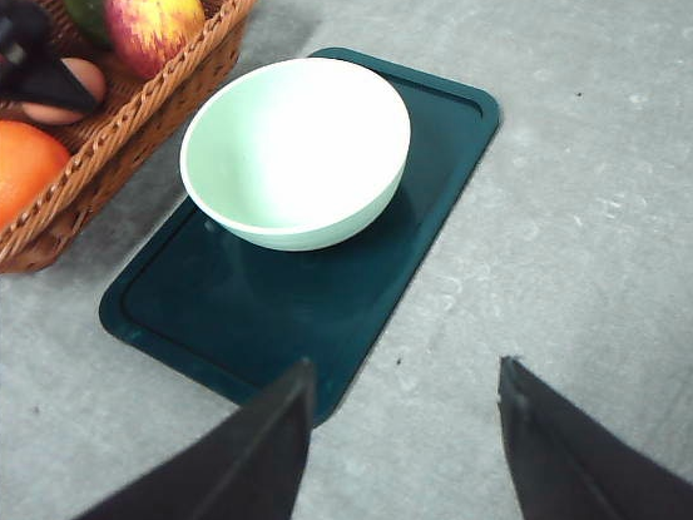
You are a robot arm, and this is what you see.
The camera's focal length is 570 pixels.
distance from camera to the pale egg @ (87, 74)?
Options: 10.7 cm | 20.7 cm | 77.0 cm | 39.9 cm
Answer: 39.9 cm
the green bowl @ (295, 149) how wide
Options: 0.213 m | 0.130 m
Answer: 0.130 m
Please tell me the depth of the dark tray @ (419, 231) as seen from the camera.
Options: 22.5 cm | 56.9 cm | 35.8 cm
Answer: 35.8 cm
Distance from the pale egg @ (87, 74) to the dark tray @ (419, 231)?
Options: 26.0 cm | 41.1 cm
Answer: 26.0 cm
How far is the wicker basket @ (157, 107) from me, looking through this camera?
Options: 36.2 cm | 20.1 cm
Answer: 36.2 cm
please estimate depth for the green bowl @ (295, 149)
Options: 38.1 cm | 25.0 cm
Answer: 38.1 cm
